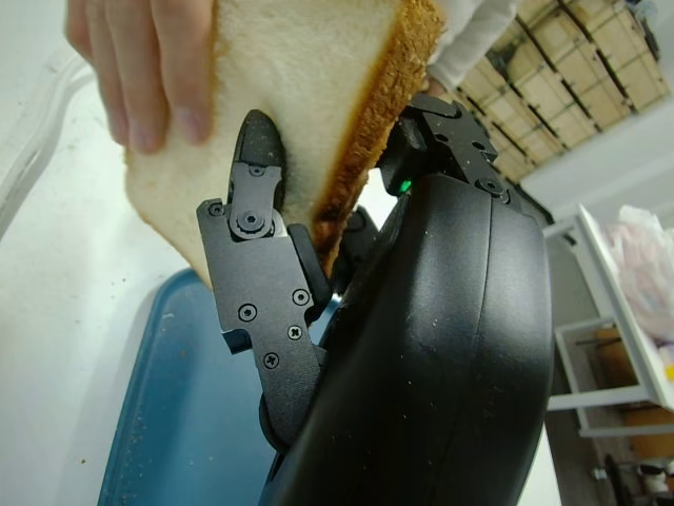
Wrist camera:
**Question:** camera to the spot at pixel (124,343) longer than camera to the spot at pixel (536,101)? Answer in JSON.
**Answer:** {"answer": false}

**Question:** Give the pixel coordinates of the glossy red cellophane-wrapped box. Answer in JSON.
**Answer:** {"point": null}

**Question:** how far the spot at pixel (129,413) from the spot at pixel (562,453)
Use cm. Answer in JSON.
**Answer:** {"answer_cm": 198.2}

